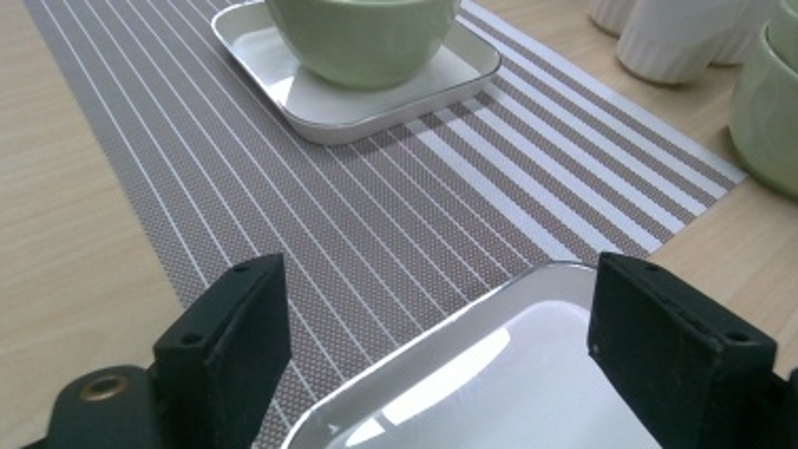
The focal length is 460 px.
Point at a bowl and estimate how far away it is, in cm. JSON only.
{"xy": [363, 41], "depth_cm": 23.8}
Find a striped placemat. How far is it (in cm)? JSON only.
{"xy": [540, 174], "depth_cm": 25.9}
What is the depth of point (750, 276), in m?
0.227
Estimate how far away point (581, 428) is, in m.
0.171
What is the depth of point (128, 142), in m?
0.250
